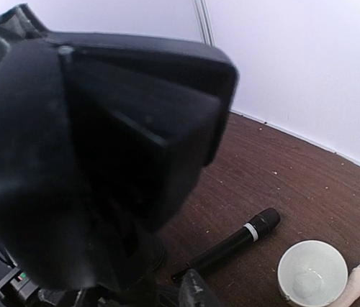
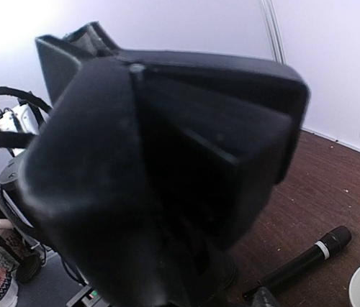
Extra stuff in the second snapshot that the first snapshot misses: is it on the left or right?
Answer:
left
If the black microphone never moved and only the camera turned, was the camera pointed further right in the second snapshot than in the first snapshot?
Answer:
no
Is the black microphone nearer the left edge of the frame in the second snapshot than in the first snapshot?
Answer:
no
